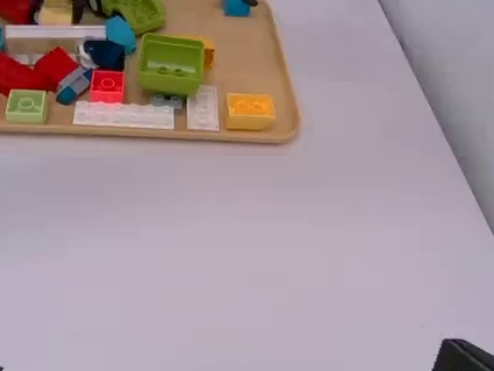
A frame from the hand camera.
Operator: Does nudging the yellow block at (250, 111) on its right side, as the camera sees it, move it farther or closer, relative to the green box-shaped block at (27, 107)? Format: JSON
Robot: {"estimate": "closer"}
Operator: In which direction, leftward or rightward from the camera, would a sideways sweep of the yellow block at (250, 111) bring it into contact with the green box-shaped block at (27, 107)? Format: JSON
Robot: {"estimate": "leftward"}
